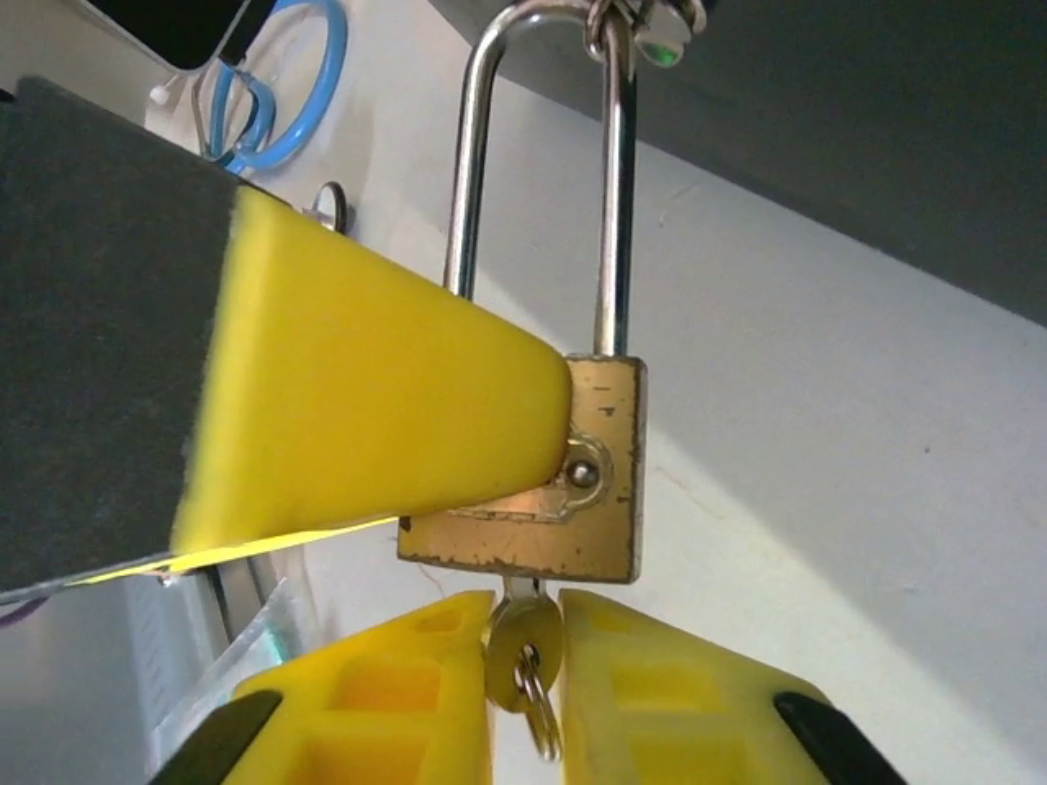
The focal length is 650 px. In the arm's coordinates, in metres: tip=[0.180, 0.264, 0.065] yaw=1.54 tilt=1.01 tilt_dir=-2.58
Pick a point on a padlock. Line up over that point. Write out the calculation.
Padlock: pixel (573, 532)
Spot straight below the gripper: (711, 616)
Offset right in the image: about 0.020 m (measured in the arm's xy plane; from this camera angle, the point appears left of the landing spot)
Offset up in the image: about 0.011 m
Image right, in the arm's axes = (cos(yaw), sin(yaw)) = (cos(1.54), sin(1.54)) = (0.031, 1.000)
Image up, in the arm's axes = (-sin(yaw), cos(yaw)) = (-1.000, 0.031)
Move = offset right * image right + offset up * image up = 0.020 * (0.031, 1.000) + 0.011 * (-1.000, 0.031) = (-0.010, 0.020) m
Goal = tip + move = (0.180, 0.264) + (-0.010, 0.020) = (0.170, 0.284) m
Length of the move = sqrt((-0.010)^2 + 0.020^2) = 0.022 m
Lined up before the move (within 0.02 m)? 0.022 >= 0.02, so no
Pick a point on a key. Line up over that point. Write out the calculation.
Key: pixel (524, 641)
Spot straight below the gripper: (711, 616)
Offset right in the image: about 0.009 m (measured in the arm's xy plane; from this camera angle, the point appears left of the landing spot)
Offset up in the image: about -0.002 m
Image right, in the arm's axes = (cos(yaw), sin(yaw)) = (cos(1.54), sin(1.54)) = (0.031, 1.000)
Image up, in the arm's axes = (-sin(yaw), cos(yaw)) = (-1.000, 0.031)
Move = offset right * image right + offset up * image up = 0.009 * (0.031, 1.000) + (-0.002) * (-1.000, 0.031) = (0.002, 0.009) m
Goal = tip + move = (0.180, 0.264) + (0.002, 0.009) = (0.182, 0.273) m
Length of the move = sqrt(0.002^2 + 0.009^2) = 0.009 m
Lined up before the move (within 0.02 m)? 0.009 < 0.02, so yes
